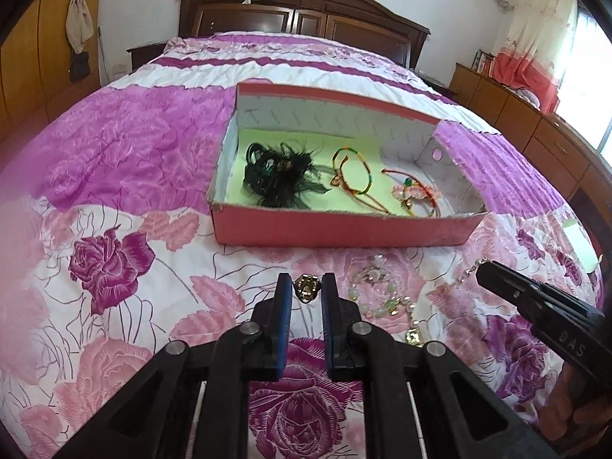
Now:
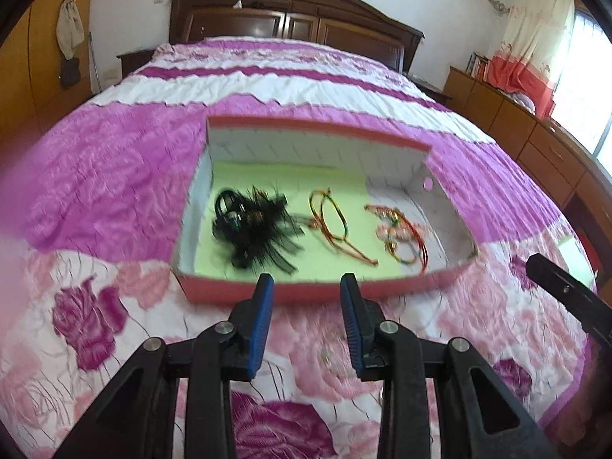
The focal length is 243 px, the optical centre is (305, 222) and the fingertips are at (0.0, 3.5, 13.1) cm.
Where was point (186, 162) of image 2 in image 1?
[212, 130]
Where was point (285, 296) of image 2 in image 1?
[313, 234]
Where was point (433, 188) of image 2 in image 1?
[442, 158]
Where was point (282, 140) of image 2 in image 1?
[305, 108]
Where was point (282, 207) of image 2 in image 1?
[309, 159]
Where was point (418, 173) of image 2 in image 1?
[428, 146]
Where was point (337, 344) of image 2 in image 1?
[363, 286]
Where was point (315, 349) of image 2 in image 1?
[342, 287]
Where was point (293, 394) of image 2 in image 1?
[321, 331]
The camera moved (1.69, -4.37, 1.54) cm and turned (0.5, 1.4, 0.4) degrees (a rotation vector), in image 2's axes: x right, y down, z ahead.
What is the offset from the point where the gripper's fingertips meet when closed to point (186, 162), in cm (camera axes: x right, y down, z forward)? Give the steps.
Match in image 1: (212, 130)
Lens distortion: too large to triangulate
Depth by eye ≈ 27.5 cm
Right of the camera ≈ -15.0 cm
Down from the camera ≈ -7.6 cm
Offset = (right, down, depth) − fingertips = (-15.0, -7.6, 27.5) − (0.0, 3.5, 13.1) = (-15.0, -11.1, 14.4) cm
Would closing now pinch that exact spot? no
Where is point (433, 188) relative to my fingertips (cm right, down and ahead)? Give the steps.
Match in image 1: (442, 158)
Lens distortion: too large to triangulate
Depth by eye ≈ 27.9 cm
Right of the camera ≈ 16.6 cm
Down from the camera ≈ -4.5 cm
Offset = (right, down, depth) − fingertips = (16.6, -4.5, 27.9) − (0.0, 3.5, 13.1) = (16.6, -8.0, 14.8) cm
Would closing now pinch that exact spot? no
